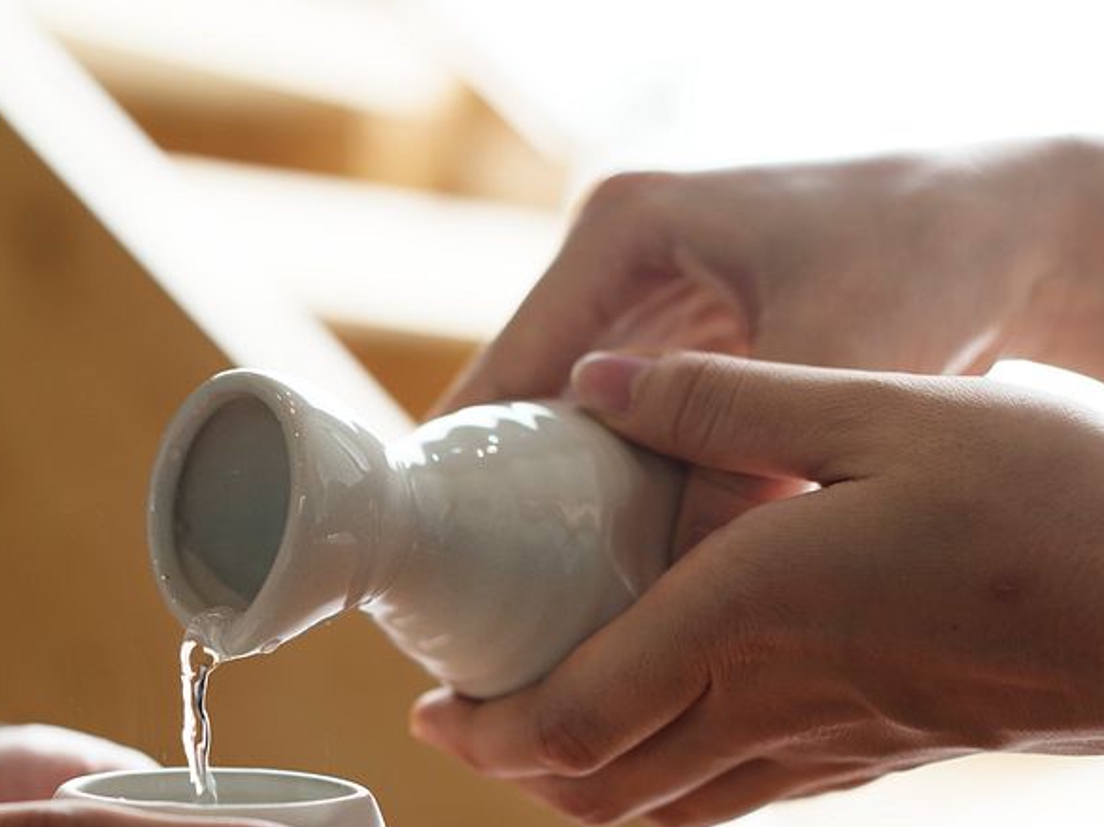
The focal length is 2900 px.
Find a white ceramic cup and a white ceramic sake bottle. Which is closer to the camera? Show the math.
White ceramic cup: pixel (284, 807), depth ≈ 49.5 cm
White ceramic sake bottle: pixel (406, 525), depth ≈ 56.2 cm
Comparison: 49.5 < 56.2
Closer: white ceramic cup
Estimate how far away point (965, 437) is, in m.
0.564
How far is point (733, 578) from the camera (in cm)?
58.0
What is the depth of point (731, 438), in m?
0.593
